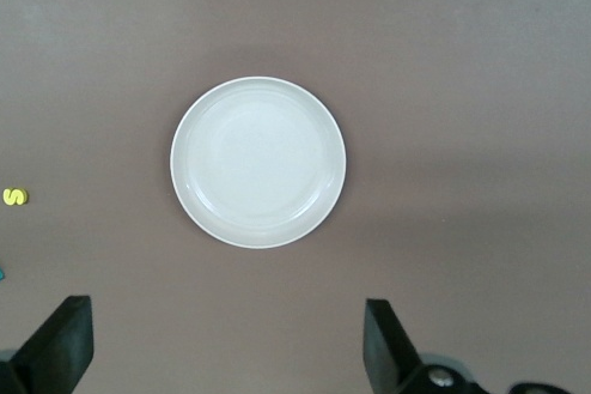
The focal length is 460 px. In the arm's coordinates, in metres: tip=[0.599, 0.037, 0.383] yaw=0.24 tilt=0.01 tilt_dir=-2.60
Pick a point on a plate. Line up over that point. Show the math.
Plate: at (257, 147)
Going straight down, the gripper lands at: (254, 153)
Gap right in the image ≈ 0.005 m
Gap up in the image ≈ 0.006 m
Image right, in the arm's axes = (cos(yaw), sin(yaw)) = (cos(0.24), sin(0.24)) = (0.971, 0.238)
Image up, in the arm's axes = (-sin(yaw), cos(yaw)) = (-0.238, 0.971)
Move = gap right * image right + gap up * image up = 0.005 * (0.971, 0.238) + 0.006 * (-0.238, 0.971) = (0.003, 0.007) m
Target = tip + move = (0.599, 0.037) + (0.003, 0.007) = (0.602, 0.044) m
Length of the move = sqrt(0.003^2 + 0.007^2) = 0.008 m
Lined up already (within 0.02 m)? 0.008 < 0.02, so yes
